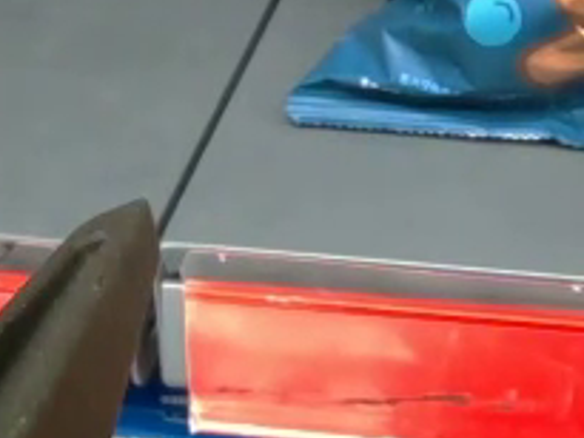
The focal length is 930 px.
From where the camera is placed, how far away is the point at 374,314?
0.759 feet

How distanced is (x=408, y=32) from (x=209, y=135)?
6.6 cm

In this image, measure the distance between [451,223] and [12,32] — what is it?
0.593ft

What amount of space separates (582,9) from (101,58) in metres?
0.161

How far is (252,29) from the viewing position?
1.060 feet

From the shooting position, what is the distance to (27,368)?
9.6 cm

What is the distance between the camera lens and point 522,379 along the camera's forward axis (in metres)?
0.229

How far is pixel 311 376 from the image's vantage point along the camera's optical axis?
0.244m

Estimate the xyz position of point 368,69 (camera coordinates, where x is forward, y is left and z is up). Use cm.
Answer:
(27.5, -2.3, 4.4)

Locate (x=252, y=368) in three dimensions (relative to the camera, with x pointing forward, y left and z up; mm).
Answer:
(248, 9, -39)

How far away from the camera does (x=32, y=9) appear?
0.353 metres

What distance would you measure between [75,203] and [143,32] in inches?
3.54

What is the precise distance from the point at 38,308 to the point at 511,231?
0.513ft

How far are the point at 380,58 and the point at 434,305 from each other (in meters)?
0.083

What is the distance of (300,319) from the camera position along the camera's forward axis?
0.238m

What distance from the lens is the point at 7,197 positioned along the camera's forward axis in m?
0.271

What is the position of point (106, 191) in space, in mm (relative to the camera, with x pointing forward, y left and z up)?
(267, 49, 7)

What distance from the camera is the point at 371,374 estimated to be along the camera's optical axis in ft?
0.784
